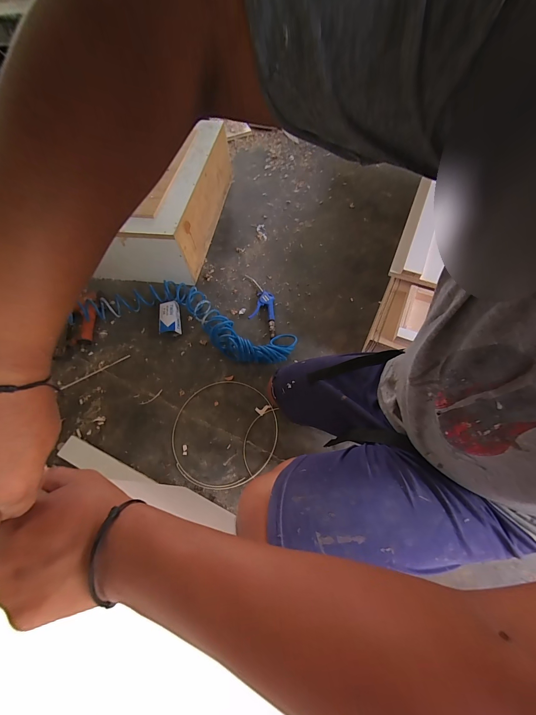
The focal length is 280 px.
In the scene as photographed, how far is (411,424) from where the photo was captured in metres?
0.359

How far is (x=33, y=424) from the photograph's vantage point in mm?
174

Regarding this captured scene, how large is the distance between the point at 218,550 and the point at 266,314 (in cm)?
84.6

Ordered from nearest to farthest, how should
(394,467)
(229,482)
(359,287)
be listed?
(394,467)
(229,482)
(359,287)

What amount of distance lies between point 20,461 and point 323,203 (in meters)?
1.379

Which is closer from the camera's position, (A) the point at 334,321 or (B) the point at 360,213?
(A) the point at 334,321

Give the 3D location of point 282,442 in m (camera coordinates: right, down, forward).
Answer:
(0.040, 0.235, 0.768)

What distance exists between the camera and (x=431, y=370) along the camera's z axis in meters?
0.299

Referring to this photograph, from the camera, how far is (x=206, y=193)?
1.067 m

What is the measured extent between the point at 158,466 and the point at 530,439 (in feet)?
2.563

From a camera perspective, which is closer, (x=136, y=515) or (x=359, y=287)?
(x=136, y=515)

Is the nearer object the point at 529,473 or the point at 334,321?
the point at 529,473

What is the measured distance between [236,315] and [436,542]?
2.659 ft

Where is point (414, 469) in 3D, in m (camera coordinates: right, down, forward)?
(0.200, 0.153, 0.379)

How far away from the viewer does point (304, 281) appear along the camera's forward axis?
103.7cm

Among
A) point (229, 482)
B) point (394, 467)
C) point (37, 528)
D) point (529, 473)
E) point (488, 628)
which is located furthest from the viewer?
point (229, 482)

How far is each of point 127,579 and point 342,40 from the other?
0.317 meters

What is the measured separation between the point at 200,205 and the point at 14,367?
3.457 ft

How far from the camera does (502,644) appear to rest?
4.81 inches

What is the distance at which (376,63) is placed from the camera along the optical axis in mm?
137

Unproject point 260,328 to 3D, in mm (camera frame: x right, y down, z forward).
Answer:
(-26, -99, 959)

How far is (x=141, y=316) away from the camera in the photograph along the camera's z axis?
3.320 feet

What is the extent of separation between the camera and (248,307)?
39.23 inches
